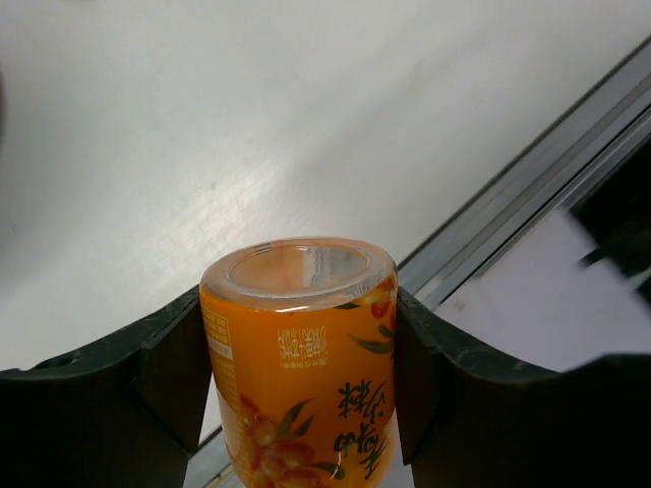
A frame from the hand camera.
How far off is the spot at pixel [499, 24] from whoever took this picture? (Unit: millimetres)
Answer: 317 millimetres
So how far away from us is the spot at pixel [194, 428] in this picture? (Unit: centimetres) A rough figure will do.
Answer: 11 centimetres
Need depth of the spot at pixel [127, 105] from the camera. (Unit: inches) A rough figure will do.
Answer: 11 inches
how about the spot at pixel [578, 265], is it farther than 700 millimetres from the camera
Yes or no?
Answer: no
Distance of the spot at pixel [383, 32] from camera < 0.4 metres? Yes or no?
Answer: yes
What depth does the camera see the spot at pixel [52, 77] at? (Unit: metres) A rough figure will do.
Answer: 0.29 metres
